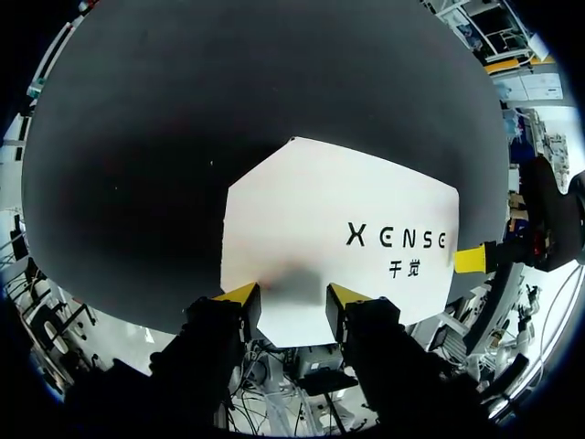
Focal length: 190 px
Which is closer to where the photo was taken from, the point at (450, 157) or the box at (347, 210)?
box at (347, 210)

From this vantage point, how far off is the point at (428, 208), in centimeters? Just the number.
14.8

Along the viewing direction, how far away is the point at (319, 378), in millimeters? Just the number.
753

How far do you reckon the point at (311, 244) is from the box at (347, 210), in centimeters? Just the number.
3.5

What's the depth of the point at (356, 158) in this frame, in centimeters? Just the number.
12.9

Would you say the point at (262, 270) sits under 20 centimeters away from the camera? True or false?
true

